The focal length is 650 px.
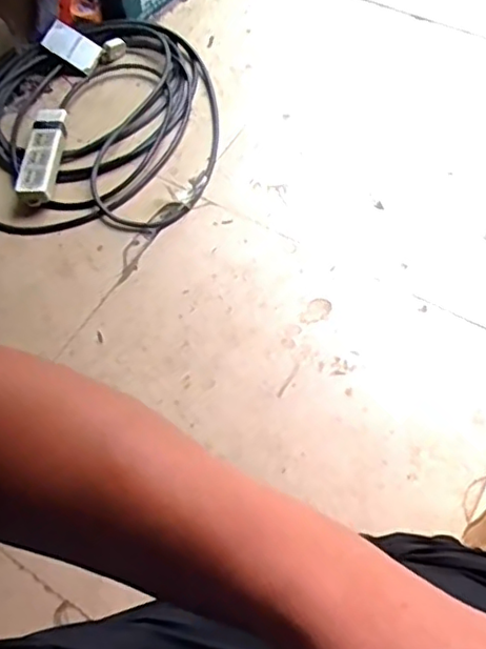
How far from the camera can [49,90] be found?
1.271m

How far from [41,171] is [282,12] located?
689mm

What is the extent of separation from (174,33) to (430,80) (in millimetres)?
545

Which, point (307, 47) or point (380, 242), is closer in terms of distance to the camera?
point (380, 242)

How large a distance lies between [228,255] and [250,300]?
0.093 m

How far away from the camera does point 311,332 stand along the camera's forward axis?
965mm

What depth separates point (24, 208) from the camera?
3.566ft

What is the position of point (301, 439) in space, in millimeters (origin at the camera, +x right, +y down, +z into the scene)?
(78, 153, 887)

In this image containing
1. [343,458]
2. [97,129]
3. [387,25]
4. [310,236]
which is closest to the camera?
[343,458]

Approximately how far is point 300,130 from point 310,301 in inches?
14.81

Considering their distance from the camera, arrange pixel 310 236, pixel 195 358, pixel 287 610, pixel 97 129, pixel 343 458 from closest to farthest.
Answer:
pixel 287 610 → pixel 343 458 → pixel 195 358 → pixel 310 236 → pixel 97 129

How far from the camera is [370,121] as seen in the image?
1218mm

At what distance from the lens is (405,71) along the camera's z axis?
128.4 centimetres

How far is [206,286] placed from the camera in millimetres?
1011

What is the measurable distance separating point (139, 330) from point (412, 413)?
0.411 meters

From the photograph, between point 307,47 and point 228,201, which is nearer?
point 228,201

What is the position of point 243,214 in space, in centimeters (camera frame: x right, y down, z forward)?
(0.1, -18.4, 108.3)

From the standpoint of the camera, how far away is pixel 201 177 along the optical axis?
3.687ft

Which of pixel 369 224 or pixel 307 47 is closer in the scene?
pixel 369 224

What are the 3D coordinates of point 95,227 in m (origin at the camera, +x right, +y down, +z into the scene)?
(-0.246, -0.161, 1.079)

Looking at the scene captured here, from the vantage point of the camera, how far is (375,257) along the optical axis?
3.350 feet

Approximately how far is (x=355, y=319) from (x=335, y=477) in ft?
0.795

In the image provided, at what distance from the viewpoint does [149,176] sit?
3.677 ft
